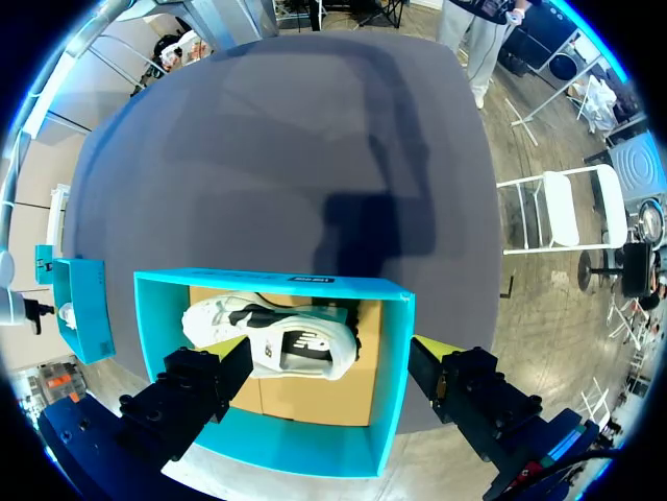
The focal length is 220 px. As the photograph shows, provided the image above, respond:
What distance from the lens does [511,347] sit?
3.419ft

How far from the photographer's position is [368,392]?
13.24 inches

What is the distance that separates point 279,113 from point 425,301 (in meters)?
0.439

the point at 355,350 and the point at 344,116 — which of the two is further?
the point at 344,116

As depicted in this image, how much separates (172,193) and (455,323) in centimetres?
61.9

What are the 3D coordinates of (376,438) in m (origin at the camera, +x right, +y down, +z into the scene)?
(0.069, 0.281, 0.246)

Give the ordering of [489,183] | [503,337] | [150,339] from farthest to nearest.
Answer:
[503,337]
[489,183]
[150,339]

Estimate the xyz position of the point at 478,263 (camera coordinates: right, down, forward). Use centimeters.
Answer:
(26.4, 1.5, 33.3)

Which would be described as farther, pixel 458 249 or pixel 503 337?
pixel 503 337

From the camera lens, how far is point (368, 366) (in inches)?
13.35

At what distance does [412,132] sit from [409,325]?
1.109 ft

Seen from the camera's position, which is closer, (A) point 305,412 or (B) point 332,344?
(B) point 332,344

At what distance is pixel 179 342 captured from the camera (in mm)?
317

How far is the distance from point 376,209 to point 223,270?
0.895 feet

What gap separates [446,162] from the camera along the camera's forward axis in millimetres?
340

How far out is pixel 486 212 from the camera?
333 millimetres

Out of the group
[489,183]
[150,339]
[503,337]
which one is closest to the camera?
[150,339]

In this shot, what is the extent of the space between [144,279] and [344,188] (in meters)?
0.353

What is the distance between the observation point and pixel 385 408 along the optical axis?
24.3 cm

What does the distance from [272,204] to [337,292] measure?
21.9 centimetres

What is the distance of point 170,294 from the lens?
0.306m

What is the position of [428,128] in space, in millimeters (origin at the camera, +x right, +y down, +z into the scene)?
(186, -241, 343)

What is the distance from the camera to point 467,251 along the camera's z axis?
1.098 feet
